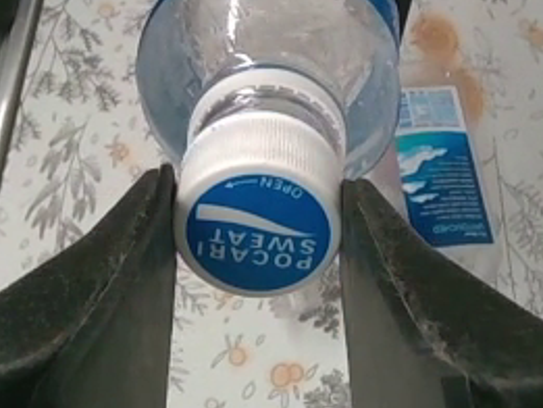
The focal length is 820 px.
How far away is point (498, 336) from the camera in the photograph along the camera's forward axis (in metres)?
0.080

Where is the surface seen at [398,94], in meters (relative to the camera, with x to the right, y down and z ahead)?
(0.029, -0.025, 0.187)

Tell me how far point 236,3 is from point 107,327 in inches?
3.87

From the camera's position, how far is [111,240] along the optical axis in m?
0.110

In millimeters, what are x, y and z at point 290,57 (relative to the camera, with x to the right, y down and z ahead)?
(4, -30, 163)

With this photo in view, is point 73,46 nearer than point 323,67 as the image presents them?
No

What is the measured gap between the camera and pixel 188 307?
1.448 ft

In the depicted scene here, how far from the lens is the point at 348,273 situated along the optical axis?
5.41 inches

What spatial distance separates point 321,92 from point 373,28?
0.027 metres

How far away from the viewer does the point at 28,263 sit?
0.442 metres

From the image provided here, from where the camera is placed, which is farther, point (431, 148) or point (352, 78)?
point (431, 148)

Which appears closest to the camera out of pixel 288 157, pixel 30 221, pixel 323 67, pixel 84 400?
pixel 84 400

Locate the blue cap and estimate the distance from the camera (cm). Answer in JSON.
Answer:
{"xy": [259, 213], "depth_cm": 13.7}

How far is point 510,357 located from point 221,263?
0.246ft

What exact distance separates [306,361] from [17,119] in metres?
0.211

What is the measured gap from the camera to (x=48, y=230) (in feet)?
1.474

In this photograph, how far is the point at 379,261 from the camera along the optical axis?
4.12 inches

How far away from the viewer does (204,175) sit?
13.5 cm
